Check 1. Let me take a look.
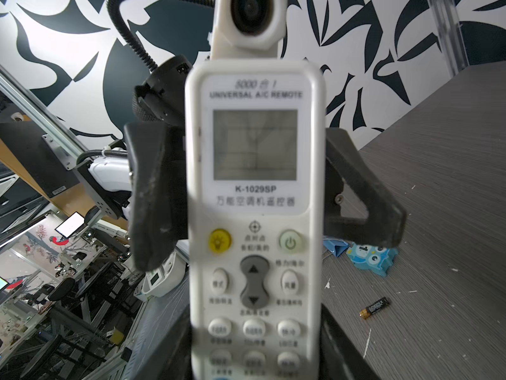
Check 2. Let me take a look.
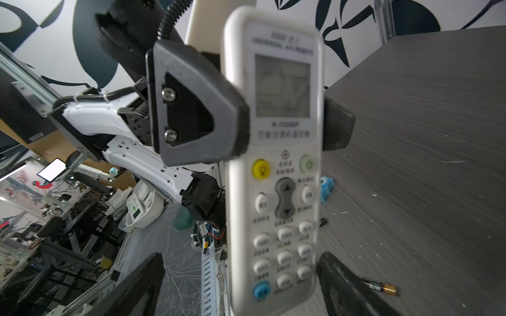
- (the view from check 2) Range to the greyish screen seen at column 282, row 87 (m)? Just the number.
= 0.073
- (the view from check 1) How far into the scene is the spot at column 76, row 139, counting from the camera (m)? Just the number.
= 0.628
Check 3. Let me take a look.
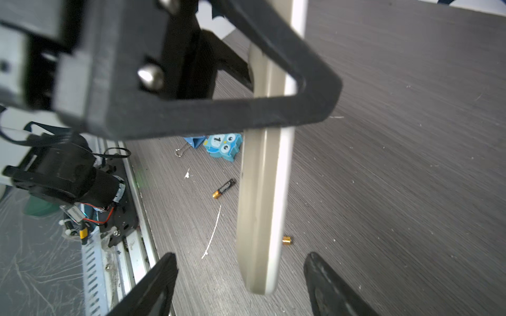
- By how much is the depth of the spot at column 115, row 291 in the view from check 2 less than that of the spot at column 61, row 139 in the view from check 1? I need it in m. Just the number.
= 0.539
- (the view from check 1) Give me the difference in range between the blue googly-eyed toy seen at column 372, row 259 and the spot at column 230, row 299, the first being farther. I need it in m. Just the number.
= 0.267
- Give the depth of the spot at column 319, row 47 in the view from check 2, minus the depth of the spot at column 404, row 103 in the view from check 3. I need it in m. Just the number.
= -0.209
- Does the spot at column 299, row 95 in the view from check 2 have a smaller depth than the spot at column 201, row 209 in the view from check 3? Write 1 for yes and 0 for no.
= 1
